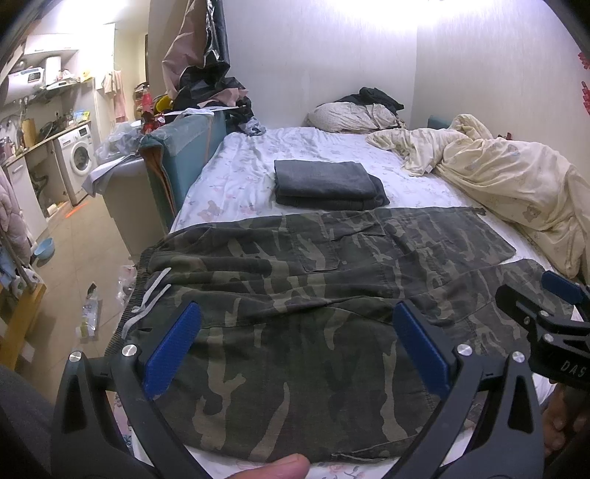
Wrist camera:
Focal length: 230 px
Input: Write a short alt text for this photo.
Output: A gripper with blue pads reaches toward camouflage clothing spread out on a bed in a cluttered home.
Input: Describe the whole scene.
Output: Camouflage clothing is spread across a bed with a white patterned sheet, with a folded dark grey item behind it and rumpled cream bedding on the right. Black gripper parts with blue pads frame the foreground, and part of a hand shows at the bottom edge. On the left, past a cluttered piece of furniture, there is a tiled floor and an area with a counter and a washing machine.
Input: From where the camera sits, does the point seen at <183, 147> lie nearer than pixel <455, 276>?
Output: Nope
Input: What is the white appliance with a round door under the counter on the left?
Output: A front-loading washing machine
